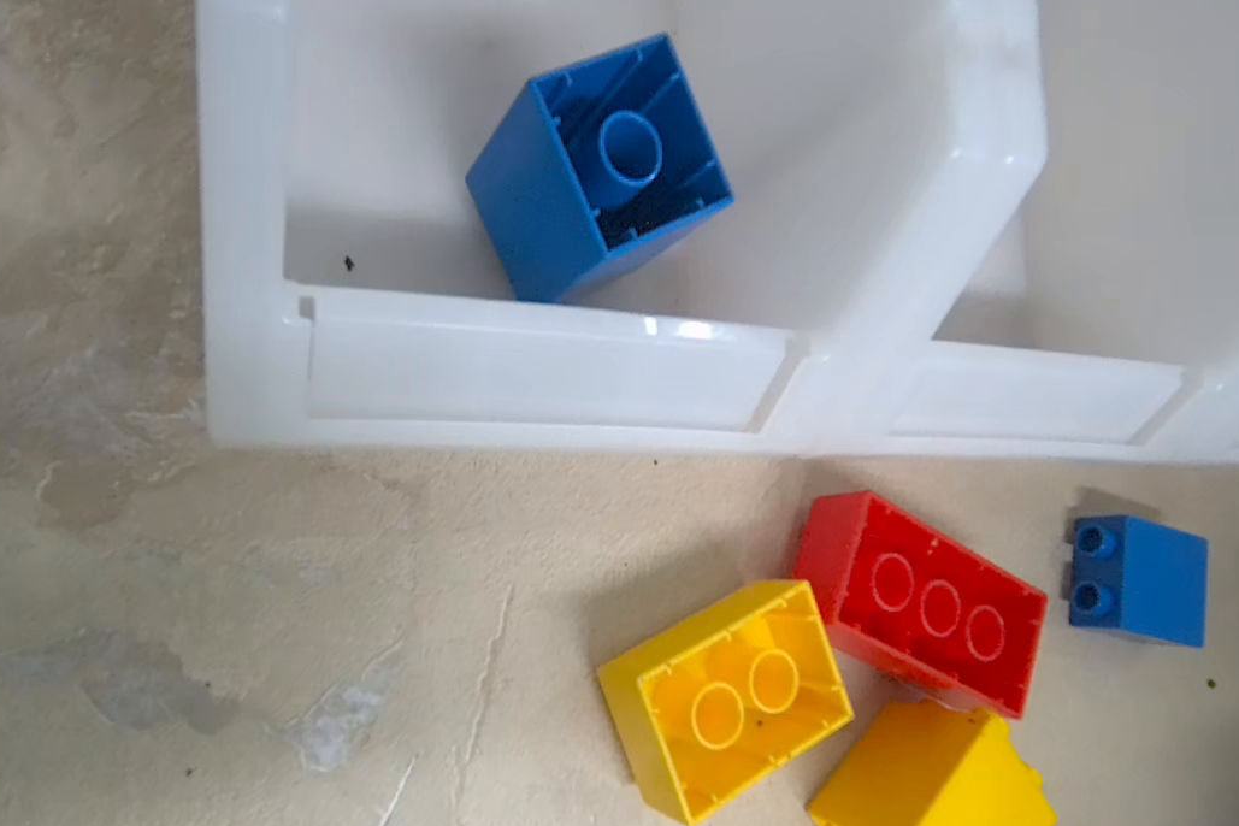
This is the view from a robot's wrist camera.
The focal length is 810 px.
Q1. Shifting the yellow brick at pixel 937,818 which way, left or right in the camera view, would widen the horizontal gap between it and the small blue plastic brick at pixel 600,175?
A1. right

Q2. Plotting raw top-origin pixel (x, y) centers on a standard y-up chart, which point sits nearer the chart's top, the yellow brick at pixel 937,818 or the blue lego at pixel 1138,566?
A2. the yellow brick

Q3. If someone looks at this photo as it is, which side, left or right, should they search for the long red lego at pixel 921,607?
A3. right

